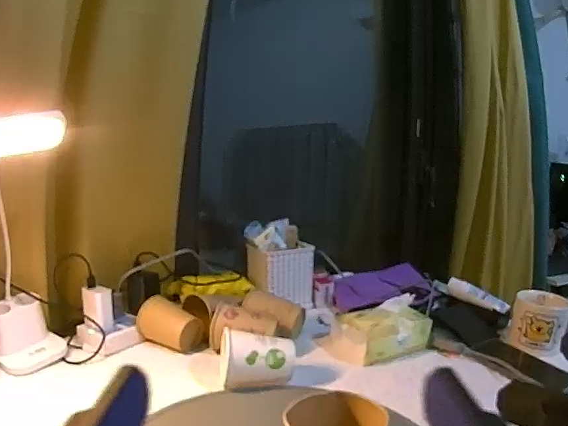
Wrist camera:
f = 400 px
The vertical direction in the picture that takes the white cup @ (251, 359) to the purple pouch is up.
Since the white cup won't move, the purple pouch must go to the left in the image to meet it.
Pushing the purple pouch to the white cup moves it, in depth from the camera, closer
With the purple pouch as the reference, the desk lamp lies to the left in the picture.
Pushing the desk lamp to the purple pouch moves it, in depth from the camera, farther
